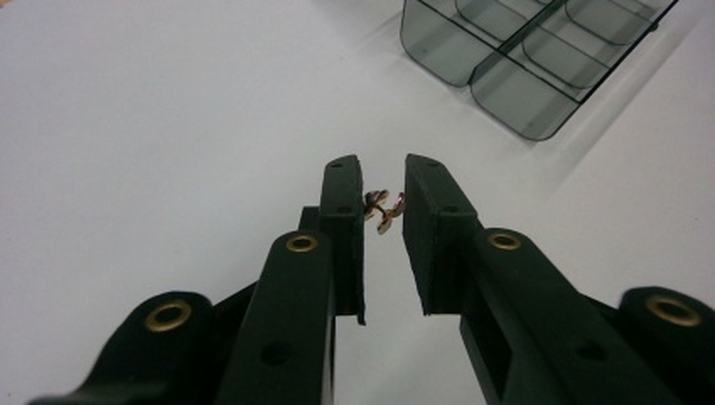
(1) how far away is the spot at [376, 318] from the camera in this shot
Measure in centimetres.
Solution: Depth: 18.6 centimetres.
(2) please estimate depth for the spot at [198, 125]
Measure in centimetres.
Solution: Roughly 23.5 centimetres.
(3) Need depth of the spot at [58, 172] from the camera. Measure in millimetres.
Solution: Around 218 millimetres.
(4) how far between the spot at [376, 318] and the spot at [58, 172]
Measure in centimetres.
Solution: Looks like 20.7 centimetres.
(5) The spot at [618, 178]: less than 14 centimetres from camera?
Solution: no
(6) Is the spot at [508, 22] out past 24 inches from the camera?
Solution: no
